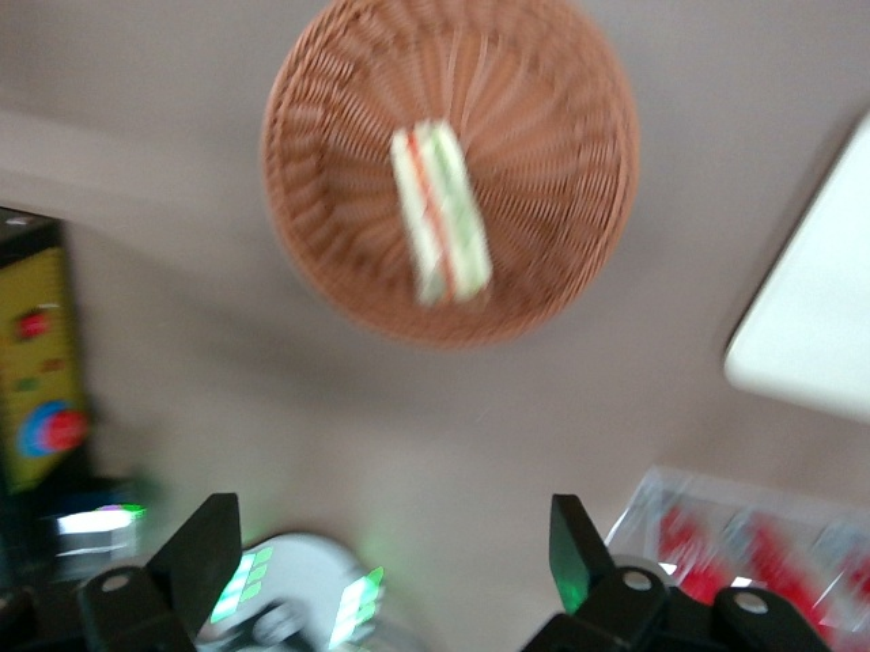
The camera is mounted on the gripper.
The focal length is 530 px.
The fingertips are 35.5 centimeters off the table.
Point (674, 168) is 0.0 centimeters above the table.
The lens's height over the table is 47.4 centimeters.
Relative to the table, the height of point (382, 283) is 2.6 centimeters.
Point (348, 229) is 1.6 centimeters above the table.
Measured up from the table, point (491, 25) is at 1.7 centimeters.
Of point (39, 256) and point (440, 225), point (440, 225) is higher.
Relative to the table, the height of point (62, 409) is 5.0 centimeters.
